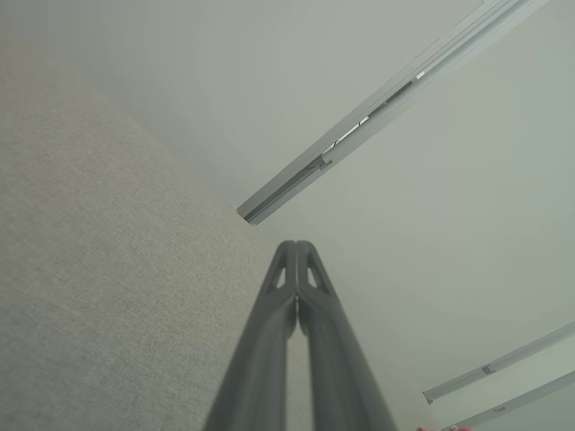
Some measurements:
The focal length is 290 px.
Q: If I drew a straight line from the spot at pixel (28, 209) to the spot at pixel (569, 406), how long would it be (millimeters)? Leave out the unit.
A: 1359
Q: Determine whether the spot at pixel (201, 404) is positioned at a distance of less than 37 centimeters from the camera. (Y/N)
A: Y.
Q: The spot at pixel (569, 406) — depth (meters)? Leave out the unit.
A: 0.846
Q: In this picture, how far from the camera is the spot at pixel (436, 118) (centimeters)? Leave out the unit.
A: 62.0
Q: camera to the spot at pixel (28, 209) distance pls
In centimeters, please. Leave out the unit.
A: 19.4
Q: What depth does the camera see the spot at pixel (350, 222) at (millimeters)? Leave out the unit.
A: 752
